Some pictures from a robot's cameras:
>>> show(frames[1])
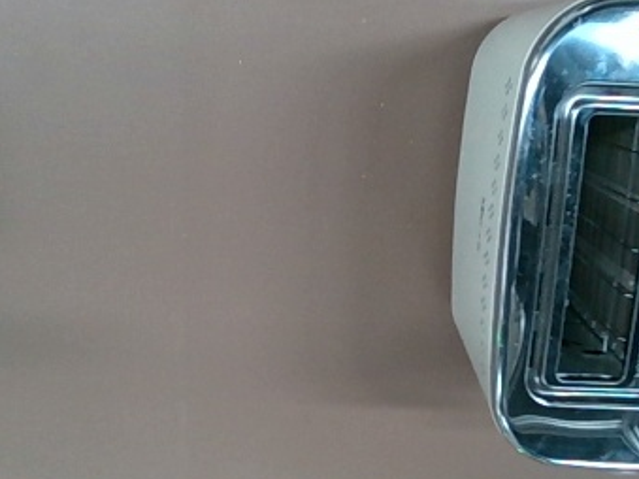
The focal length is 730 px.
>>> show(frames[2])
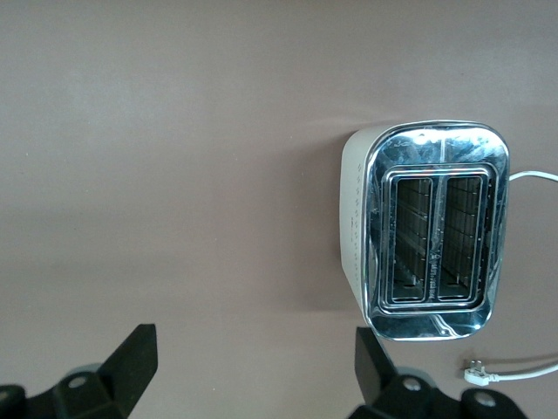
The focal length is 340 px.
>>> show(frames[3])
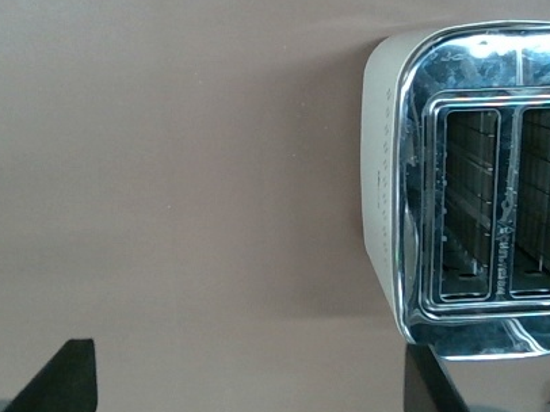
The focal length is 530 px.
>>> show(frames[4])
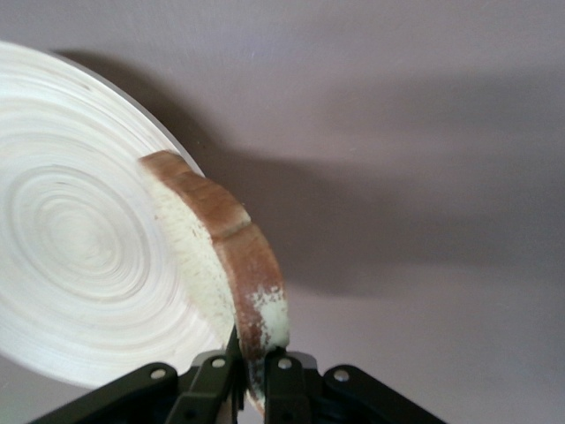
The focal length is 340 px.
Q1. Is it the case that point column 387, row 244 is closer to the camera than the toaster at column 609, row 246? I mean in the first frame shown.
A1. no

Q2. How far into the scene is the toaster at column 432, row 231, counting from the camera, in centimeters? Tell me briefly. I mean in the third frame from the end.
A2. 36.8cm or so.

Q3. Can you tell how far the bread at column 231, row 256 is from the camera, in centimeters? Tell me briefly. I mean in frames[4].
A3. Around 12.0cm.

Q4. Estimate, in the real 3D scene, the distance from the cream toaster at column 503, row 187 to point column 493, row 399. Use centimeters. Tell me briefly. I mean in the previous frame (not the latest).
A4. About 36.3cm, straight-line.

